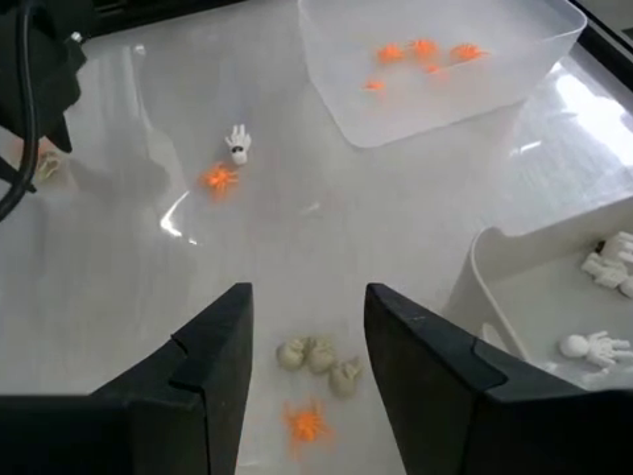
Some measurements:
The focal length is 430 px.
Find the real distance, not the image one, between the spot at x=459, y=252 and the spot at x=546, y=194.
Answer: 8.5 cm
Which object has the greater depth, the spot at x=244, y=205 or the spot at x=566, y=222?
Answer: The spot at x=244, y=205
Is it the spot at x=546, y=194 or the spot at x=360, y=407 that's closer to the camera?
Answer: The spot at x=360, y=407
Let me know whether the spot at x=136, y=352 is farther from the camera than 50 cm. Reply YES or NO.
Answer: NO
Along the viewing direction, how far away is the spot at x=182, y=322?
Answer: 26.8 cm
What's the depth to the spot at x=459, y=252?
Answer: 29.8 cm
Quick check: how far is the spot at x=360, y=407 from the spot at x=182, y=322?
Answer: 12.0 cm
